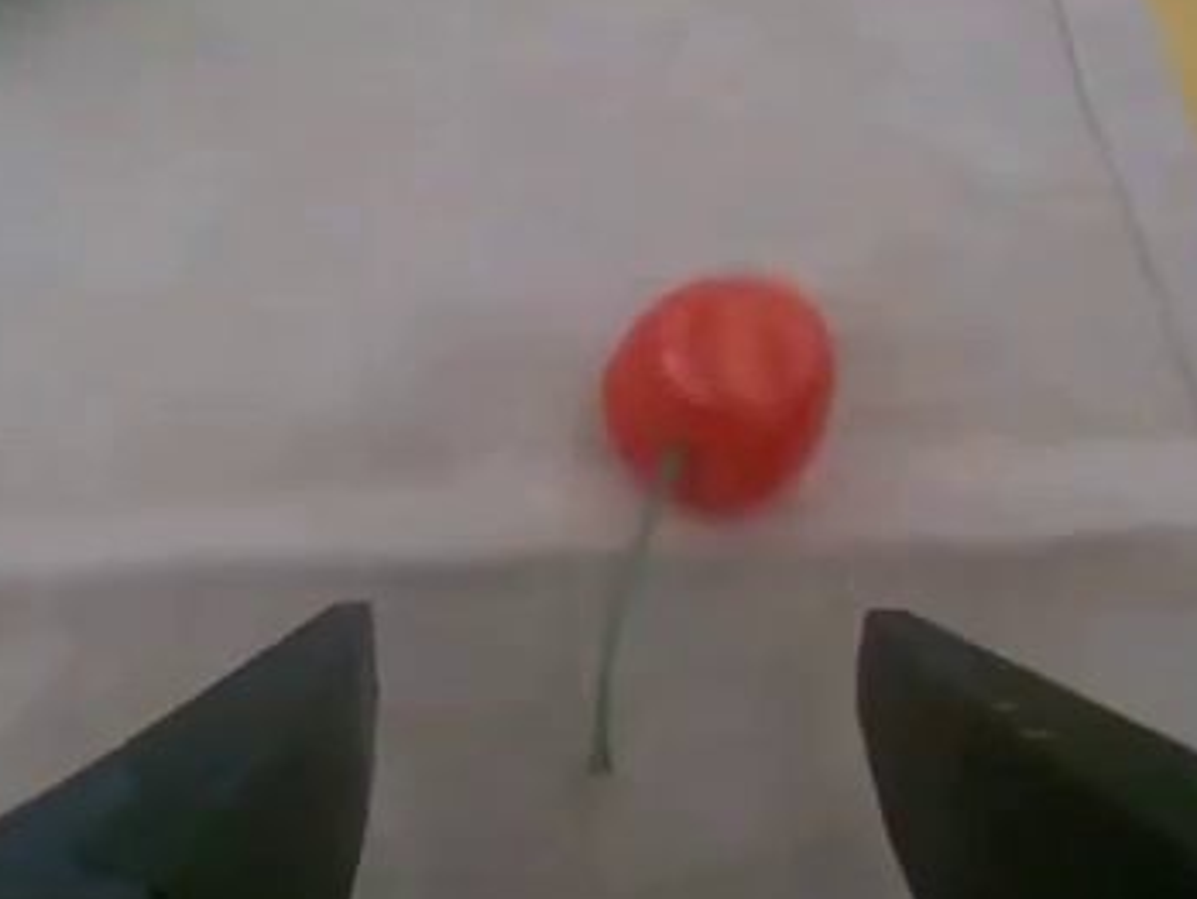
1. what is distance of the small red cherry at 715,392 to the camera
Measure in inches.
4.6 inches
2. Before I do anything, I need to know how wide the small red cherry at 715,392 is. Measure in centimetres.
2.5 centimetres
